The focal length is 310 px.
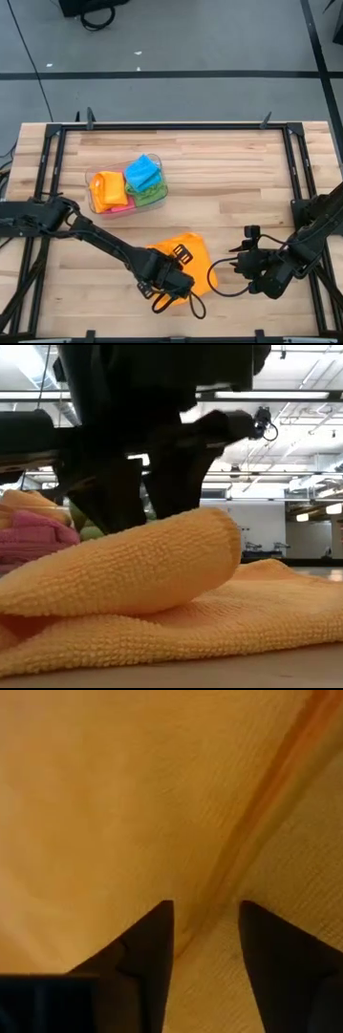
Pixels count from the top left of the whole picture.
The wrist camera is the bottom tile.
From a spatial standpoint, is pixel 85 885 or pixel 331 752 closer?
pixel 331 752

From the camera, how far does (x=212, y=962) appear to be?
12.8 cm

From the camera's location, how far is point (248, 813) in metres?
0.110

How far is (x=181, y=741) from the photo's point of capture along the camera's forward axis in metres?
0.112

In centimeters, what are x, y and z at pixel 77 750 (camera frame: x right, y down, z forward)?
(-3.9, -4.6, 12.9)

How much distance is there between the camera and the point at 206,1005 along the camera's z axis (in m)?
0.133

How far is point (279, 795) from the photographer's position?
0.343ft

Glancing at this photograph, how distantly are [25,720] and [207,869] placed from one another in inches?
3.99

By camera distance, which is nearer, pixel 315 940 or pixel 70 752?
pixel 315 940

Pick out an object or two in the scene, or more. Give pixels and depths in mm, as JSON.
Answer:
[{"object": "cloth", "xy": [258, 815], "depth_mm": 109}]

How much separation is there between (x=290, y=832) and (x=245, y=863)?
0.019 m

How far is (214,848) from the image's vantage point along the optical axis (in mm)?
118

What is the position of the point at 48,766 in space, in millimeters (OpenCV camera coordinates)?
(-54, -41, 136)

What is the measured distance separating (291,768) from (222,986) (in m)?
0.090

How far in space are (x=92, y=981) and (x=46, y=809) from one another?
12.4 cm

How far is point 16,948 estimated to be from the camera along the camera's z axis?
169 millimetres

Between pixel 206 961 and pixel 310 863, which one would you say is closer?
pixel 310 863

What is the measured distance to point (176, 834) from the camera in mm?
122
